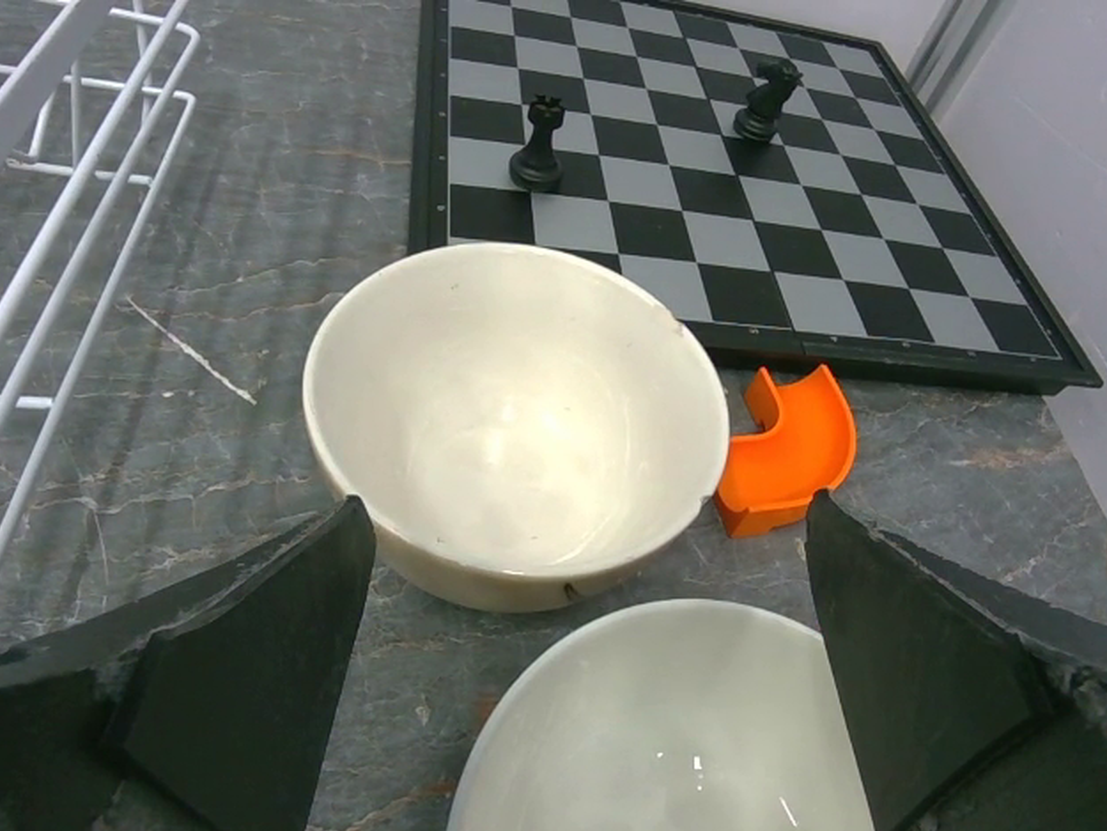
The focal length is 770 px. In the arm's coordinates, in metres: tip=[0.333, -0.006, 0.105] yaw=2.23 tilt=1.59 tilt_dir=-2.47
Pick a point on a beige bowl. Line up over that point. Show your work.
Beige bowl: pixel (512, 426)
Where the gripper would land: (552, 596)
Offset right in the image ≈ -0.008 m
Offset up in the image ≈ 0.087 m
Image right, in the arm's axes = (cos(yaw), sin(yaw)) = (cos(2.23), sin(2.23)) = (-0.612, 0.790)
Image up, in the arm's axes = (-sin(yaw), cos(yaw)) = (-0.790, -0.612)
Move = offset right × image right + offset up × image up = -0.008 × (-0.612, 0.790) + 0.087 × (-0.790, -0.612) = (-0.064, -0.060) m
Goal = tip + move = (0.333, -0.006) + (-0.064, -0.060) = (0.269, -0.066) m
Length of the move = √((-0.064)² + (-0.060)²) = 0.088 m
Lined up before the move (within 0.02 m)? 0.088 ≥ 0.02, so no
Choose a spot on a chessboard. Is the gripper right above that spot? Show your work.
Chessboard: pixel (734, 160)
Where the gripper would land: (552, 596)
Offset right in the image ≈ 0.089 m
Offset up in the image ≈ 0.274 m
Image right, in the arm's axes = (cos(yaw), sin(yaw)) = (cos(2.23), sin(2.23)) = (-0.612, 0.790)
Image up, in the arm's axes = (-sin(yaw), cos(yaw)) = (-0.790, -0.612)
Move = offset right × image right + offset up × image up = 0.089 × (-0.612, 0.790) + 0.274 × (-0.790, -0.612) = (-0.271, -0.097) m
Goal = tip + move = (0.333, -0.006) + (-0.271, -0.097) = (0.062, -0.103) m
Length of the move = √((-0.271)² + (-0.097)²) = 0.288 m
Lined up (within 0.02 m)? 0.288 ≥ 0.02, so no
